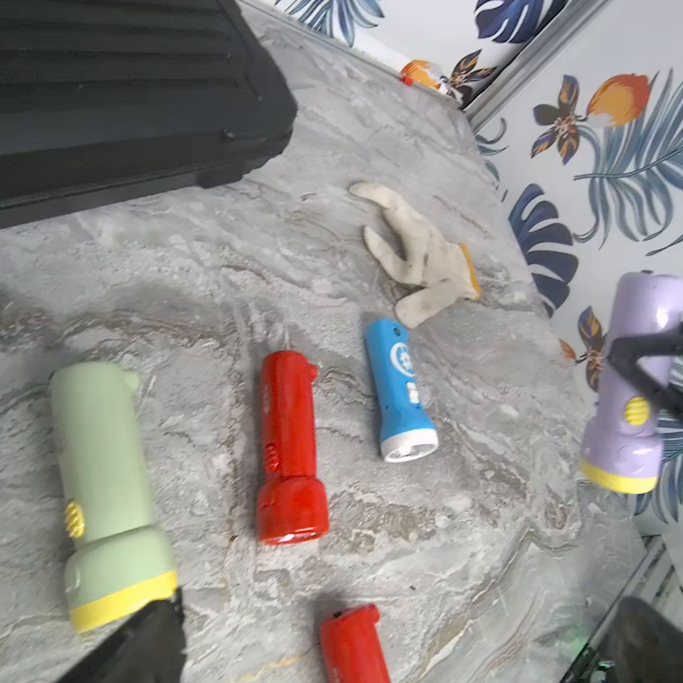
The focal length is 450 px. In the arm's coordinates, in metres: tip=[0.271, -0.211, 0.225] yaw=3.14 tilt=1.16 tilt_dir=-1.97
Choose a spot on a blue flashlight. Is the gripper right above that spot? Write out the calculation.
Blue flashlight: pixel (410, 440)
Where the gripper would land: (128, 646)
Gap right in the picture ≈ 0.158 m
Gap up in the picture ≈ 0.135 m
Picture right, in the arm's axes = (cos(yaw), sin(yaw)) = (cos(3.14), sin(3.14)) = (-1.000, 0.002)
Picture up, in the arm's axes = (-sin(yaw), cos(yaw)) = (-0.002, -1.000)
Move = gap right * picture right + gap up * picture up = 0.158 * (-1.000, 0.002) + 0.135 * (-0.002, -1.000) = (-0.158, -0.135) m
Target = tip + move = (0.271, -0.211) + (-0.158, -0.135) = (0.113, -0.346) m
Distance to move = sqrt((-0.158)^2 + (-0.135)^2) = 0.208 m
Lined up (within 0.02 m)? 0.208 >= 0.02, so no
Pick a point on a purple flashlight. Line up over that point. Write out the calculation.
Purple flashlight: pixel (621, 454)
Where the gripper would land: (128, 646)
Gap right in the picture ≈ 0.205 m
Gap up in the picture ≈ 0.095 m
Picture right, in the arm's axes = (cos(yaw), sin(yaw)) = (cos(3.14), sin(3.14)) = (-1.000, 0.002)
Picture up, in the arm's axes = (-sin(yaw), cos(yaw)) = (-0.002, -1.000)
Move = gap right * picture right + gap up * picture up = 0.205 * (-1.000, 0.002) + 0.095 * (-0.002, -1.000) = (-0.205, -0.095) m
Target = tip + move = (0.271, -0.211) + (-0.205, -0.095) = (0.066, -0.306) m
Distance to move = sqrt((-0.205)^2 + (-0.095)^2) = 0.226 m
Lined up before the move (within 0.02 m)? 0.226 >= 0.02, so no
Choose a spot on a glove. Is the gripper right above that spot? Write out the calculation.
Glove: pixel (432, 266)
Where the gripper would land: (128, 646)
Gap right in the picture ≈ 0.204 m
Gap up in the picture ≈ 0.344 m
Picture right, in the arm's axes = (cos(yaw), sin(yaw)) = (cos(3.14), sin(3.14)) = (-1.000, 0.002)
Picture up, in the arm's axes = (-sin(yaw), cos(yaw)) = (-0.002, -1.000)
Move = gap right * picture right + gap up * picture up = 0.204 * (-1.000, 0.002) + 0.344 * (-0.002, -1.000) = (-0.205, -0.344) m
Target = tip + move = (0.271, -0.211) + (-0.205, -0.344) = (0.066, -0.555) m
Distance to move = sqrt((-0.205)^2 + (-0.344)^2) = 0.400 m
Lined up (within 0.02 m)? 0.400 >= 0.02, so no
